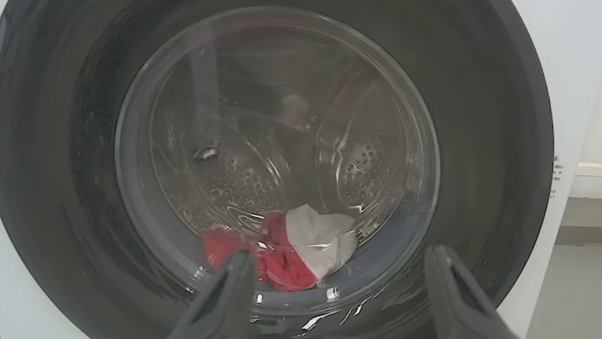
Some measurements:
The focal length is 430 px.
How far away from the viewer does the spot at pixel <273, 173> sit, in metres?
0.486
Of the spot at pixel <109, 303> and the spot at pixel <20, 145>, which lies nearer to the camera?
spot at pixel <20, 145>
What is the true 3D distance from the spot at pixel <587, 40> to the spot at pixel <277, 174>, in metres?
0.336
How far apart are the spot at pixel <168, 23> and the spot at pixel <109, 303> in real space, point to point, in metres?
0.262
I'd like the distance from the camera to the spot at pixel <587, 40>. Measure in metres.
0.353
